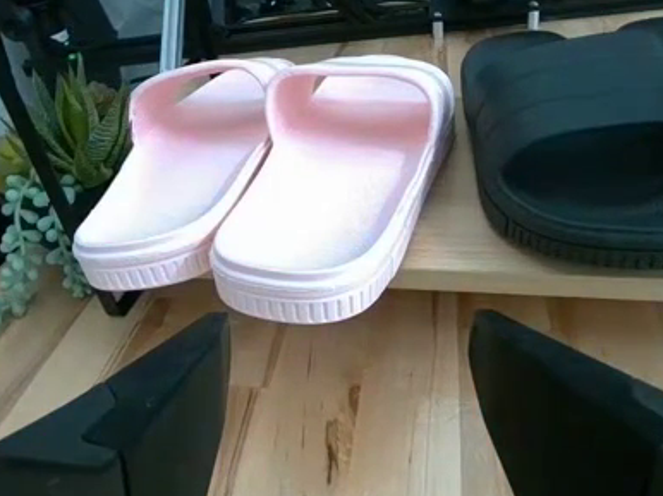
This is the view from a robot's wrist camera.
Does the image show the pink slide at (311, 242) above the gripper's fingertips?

Yes.

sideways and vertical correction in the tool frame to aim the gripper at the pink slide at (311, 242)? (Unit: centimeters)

Left 0.8 centimeters and down 3.2 centimeters.

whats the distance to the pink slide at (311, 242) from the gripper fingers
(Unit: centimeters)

Around 13.7 centimeters.

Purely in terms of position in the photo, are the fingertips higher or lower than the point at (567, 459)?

Higher.

